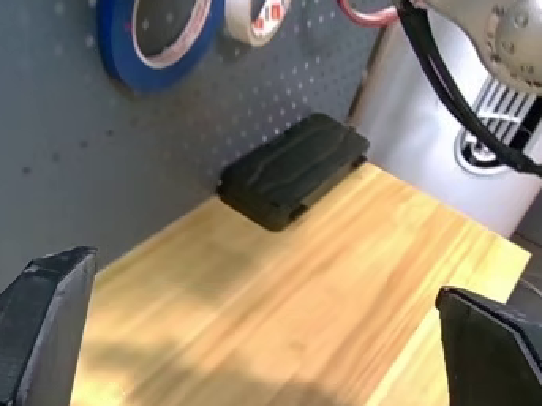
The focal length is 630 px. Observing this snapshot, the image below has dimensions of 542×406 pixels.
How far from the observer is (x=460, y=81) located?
0.95 m

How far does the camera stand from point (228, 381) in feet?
1.49

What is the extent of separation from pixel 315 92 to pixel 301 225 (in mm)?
177

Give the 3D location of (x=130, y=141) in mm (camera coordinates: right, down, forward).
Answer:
(-104, -44, 456)

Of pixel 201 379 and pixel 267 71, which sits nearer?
pixel 201 379

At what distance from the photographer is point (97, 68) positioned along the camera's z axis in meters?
0.39

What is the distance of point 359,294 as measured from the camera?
1.866 feet

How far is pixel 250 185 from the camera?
60.4 cm

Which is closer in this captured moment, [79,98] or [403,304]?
[79,98]

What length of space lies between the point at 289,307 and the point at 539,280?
57.17 inches

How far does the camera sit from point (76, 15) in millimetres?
355

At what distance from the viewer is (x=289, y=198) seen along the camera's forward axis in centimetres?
60.8

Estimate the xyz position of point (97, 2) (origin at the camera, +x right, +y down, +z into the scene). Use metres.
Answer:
(-0.100, -0.114, 0.362)

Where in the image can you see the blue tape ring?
(117, 5)

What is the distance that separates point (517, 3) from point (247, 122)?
1.229ft

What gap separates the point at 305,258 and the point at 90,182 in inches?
9.13

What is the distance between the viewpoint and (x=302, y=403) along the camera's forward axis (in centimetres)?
45.3

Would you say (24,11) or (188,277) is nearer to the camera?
(24,11)
